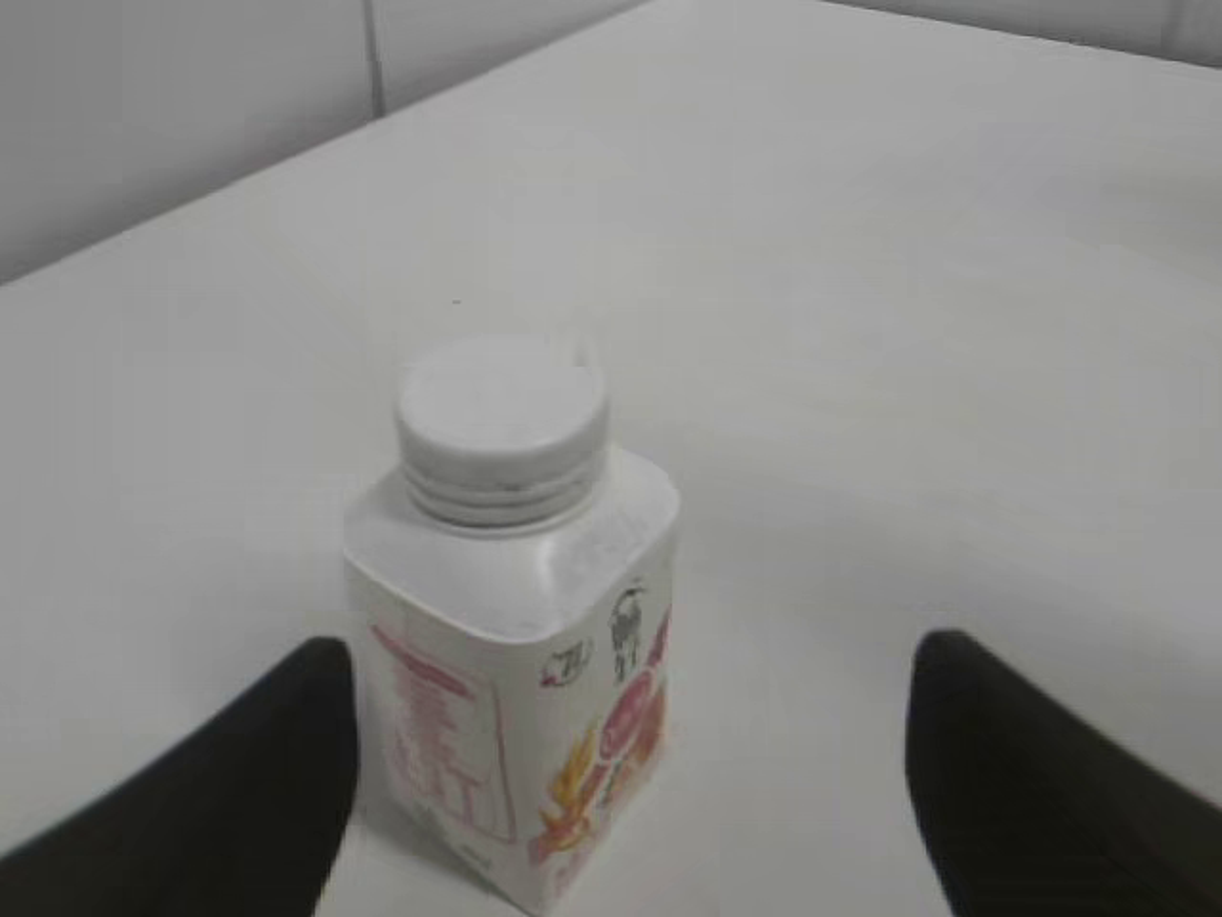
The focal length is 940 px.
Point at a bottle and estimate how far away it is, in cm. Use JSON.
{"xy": [526, 684], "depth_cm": 17.4}
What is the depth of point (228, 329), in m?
0.387
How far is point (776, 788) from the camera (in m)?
0.230
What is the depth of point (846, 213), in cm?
47.1
